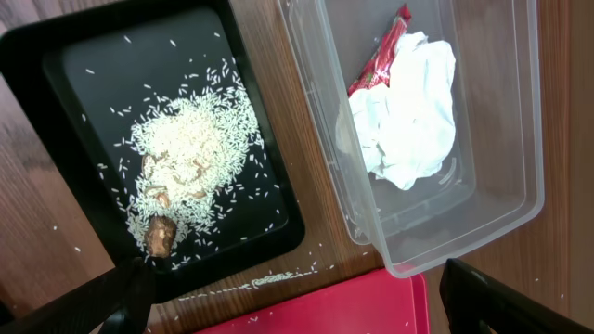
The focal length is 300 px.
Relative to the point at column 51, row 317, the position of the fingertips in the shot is higher.
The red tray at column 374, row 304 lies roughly 14.9 inches from the fingertips.
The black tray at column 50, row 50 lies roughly 12.1 inches from the fingertips.
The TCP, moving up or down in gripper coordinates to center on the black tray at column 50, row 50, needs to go 1.9 inches up.
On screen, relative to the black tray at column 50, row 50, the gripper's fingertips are lower.
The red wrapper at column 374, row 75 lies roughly 10.5 inches from the fingertips.
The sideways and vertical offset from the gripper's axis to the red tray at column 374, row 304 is 4.3 inches right and 11.3 inches down.
